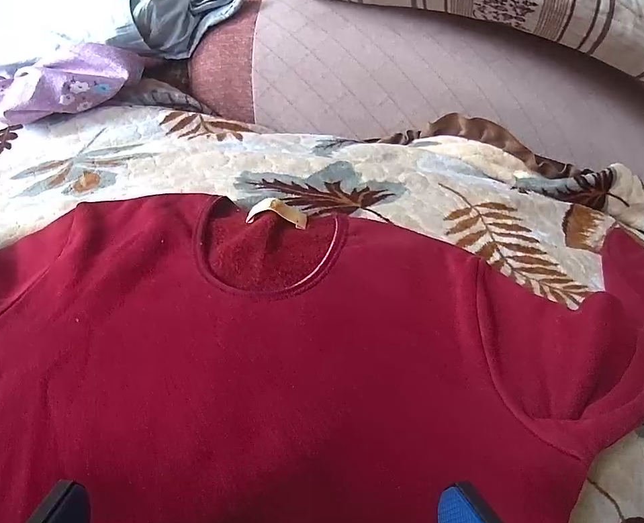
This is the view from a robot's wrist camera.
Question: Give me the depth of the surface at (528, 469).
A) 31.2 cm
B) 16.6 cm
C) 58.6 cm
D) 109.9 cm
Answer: B)

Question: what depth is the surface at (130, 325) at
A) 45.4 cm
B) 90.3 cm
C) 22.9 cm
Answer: C)

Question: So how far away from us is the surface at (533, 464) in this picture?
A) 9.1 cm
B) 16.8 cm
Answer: B)

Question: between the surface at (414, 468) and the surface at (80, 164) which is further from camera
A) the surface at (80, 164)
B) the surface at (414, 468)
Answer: A)

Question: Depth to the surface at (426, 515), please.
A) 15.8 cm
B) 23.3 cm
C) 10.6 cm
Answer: A)

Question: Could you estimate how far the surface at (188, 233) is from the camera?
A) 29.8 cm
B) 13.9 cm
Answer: A)

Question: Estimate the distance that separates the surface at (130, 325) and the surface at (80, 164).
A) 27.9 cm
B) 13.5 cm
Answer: A)

